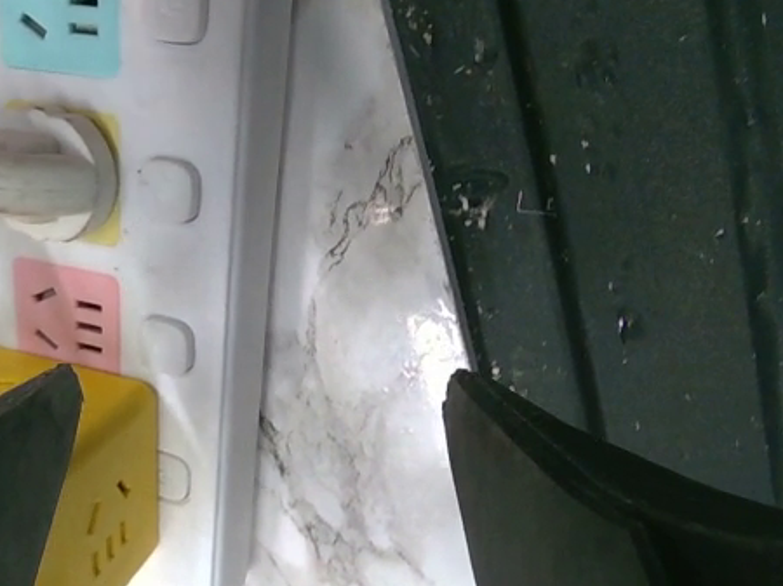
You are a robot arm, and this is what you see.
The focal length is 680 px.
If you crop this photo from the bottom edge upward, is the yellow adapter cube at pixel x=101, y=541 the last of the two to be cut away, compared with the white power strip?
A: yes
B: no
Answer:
B: no
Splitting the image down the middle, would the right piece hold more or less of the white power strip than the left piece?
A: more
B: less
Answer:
B: less
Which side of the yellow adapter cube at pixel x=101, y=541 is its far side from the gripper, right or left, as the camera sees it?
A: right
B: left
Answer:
B: left
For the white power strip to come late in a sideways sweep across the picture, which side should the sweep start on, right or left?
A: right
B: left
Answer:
A: right
